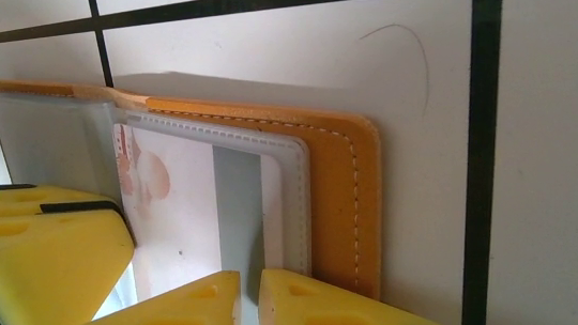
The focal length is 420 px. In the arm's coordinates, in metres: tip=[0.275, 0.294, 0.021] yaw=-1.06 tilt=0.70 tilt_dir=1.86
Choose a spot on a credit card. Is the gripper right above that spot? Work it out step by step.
Credit card: pixel (177, 217)
Going straight down, the gripper lands at: (261, 286)
Gap right in the picture ≈ -0.026 m
Gap up in the picture ≈ 0.009 m
Picture right, in the arm's axes = (cos(yaw), sin(yaw)) = (cos(-1.06), sin(-1.06)) = (0.489, -0.872)
Picture up, in the arm's axes = (-sin(yaw), cos(yaw)) = (0.872, 0.489)
Move = gap right · picture right + gap up · picture up = -0.026 · (0.489, -0.872) + 0.009 · (0.872, 0.489) = (-0.005, 0.027) m
New position = tip + move = (0.275, 0.294) + (-0.005, 0.027) = (0.270, 0.321) m
Length of the move = √((-0.005)² + 0.027²) = 0.027 m
Lined up (within 0.02 m)? 0.027 ≥ 0.02, so no
